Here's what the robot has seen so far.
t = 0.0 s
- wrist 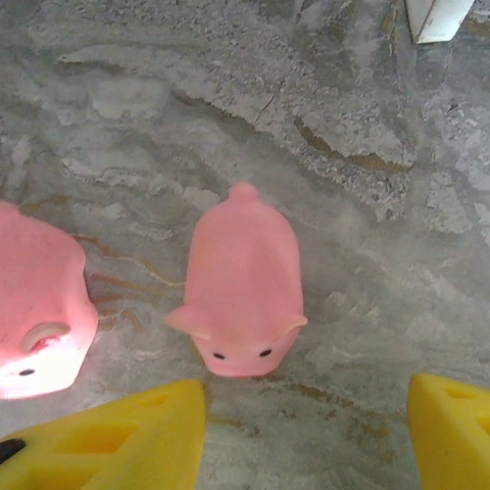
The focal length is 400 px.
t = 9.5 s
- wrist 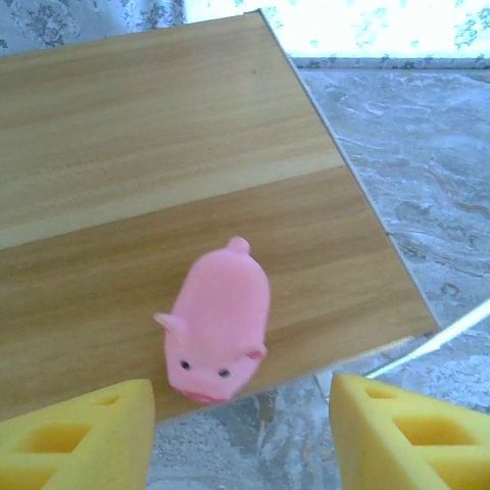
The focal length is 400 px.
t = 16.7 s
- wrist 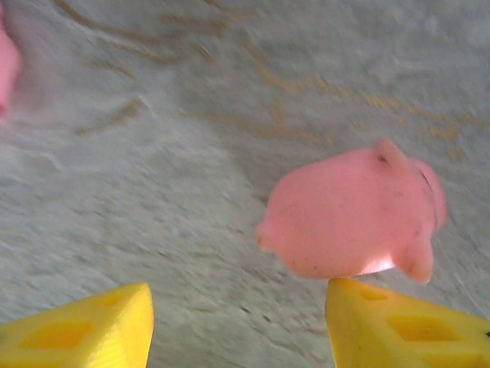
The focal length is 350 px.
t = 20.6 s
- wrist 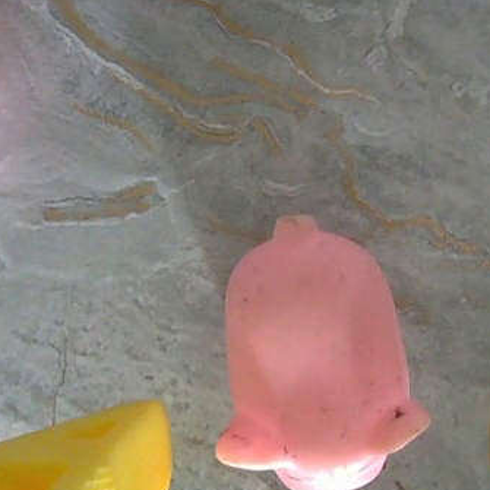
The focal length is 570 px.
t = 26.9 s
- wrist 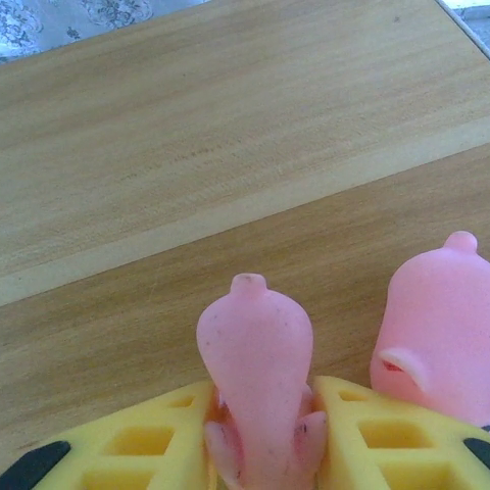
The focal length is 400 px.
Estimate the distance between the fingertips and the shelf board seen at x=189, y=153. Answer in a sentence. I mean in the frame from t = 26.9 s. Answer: From the end effector fingertips to the shelf board seen at x=189, y=153 it is 0.09 metres.
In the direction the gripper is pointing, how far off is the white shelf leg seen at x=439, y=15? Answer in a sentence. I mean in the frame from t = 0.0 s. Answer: Projected onto the approach axis, the distance from the fingertips to the white shelf leg seen at x=439, y=15 comes to 0.07 metres.
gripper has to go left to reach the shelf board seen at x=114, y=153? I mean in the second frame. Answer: Yes
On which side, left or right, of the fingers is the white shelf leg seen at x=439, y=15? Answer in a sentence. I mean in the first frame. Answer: The white shelf leg seen at x=439, y=15 is positioned to the gripper's right.
